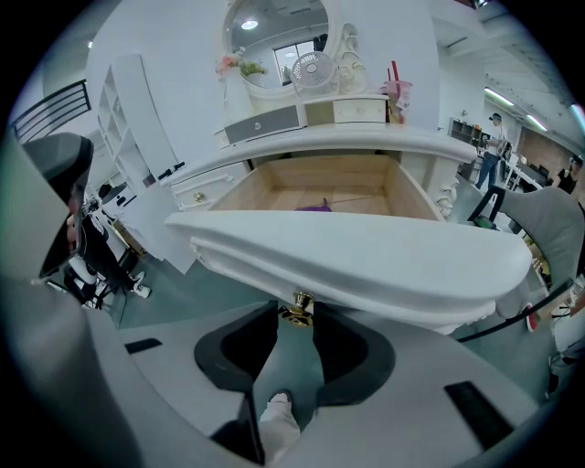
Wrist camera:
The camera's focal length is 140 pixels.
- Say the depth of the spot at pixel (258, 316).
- 7.6 cm
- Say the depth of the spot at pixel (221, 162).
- 30.7 cm
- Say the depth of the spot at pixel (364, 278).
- 7.1 cm
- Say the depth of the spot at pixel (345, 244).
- 8.5 cm
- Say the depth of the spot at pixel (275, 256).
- 9.8 cm
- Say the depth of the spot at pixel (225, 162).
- 30.6 cm
